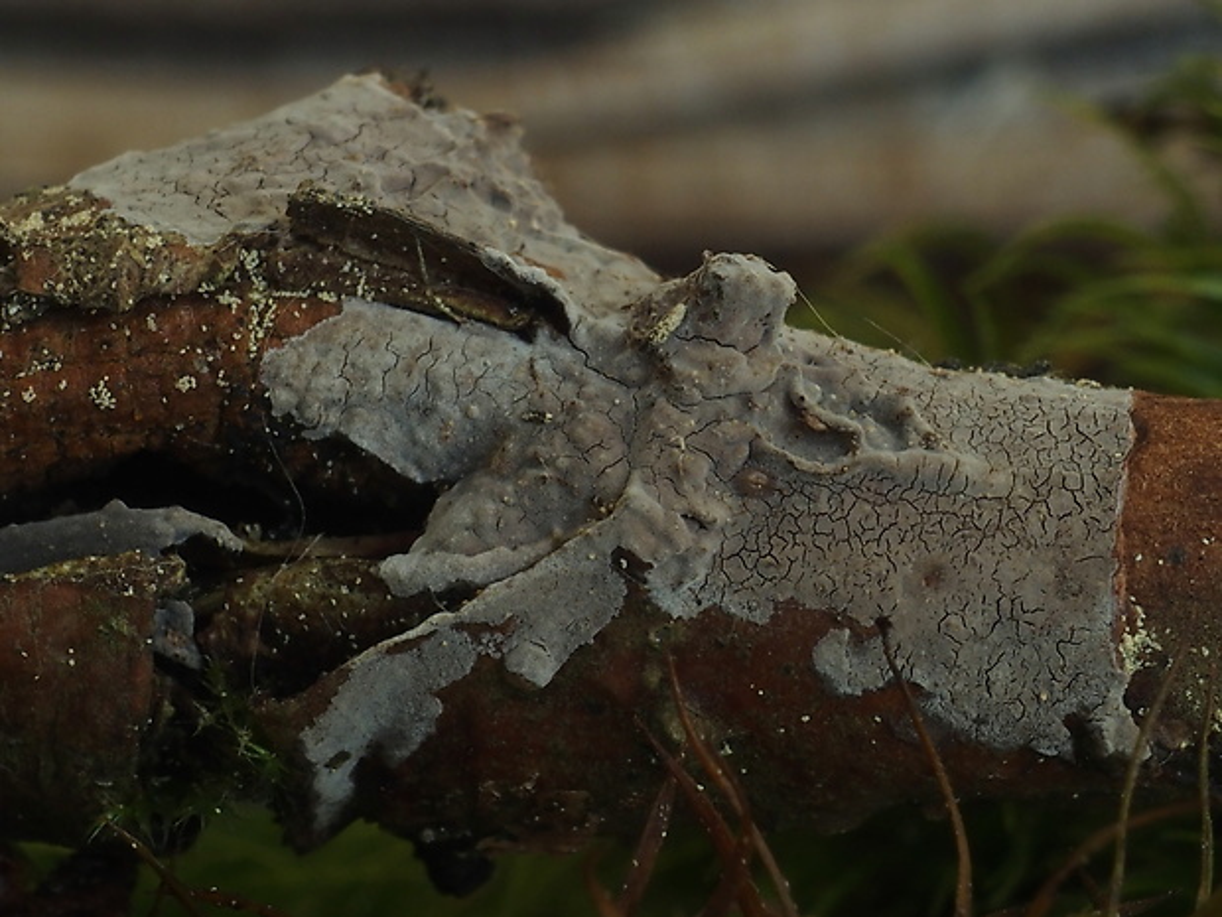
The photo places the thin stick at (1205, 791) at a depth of 100 millimeters.
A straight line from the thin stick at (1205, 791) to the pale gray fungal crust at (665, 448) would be 32 millimeters long.
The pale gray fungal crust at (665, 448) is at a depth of 104 millimeters.
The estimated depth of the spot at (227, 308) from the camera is 109 millimeters.
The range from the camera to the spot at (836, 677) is 104 millimeters.
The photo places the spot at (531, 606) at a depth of 103 millimeters.
